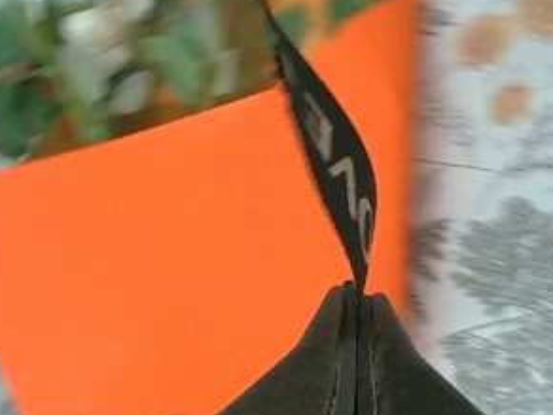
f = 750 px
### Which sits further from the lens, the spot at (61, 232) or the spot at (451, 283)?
The spot at (61, 232).

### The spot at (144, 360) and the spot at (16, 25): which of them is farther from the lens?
The spot at (16, 25).

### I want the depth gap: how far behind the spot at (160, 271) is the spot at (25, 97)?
Around 8.5 cm.

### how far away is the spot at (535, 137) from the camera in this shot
Around 34.9 cm.

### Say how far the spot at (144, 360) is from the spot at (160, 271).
Around 4.9 cm.

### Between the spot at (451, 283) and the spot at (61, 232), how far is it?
Around 22.9 cm.

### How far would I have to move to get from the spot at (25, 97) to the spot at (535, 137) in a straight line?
Around 32.7 cm.

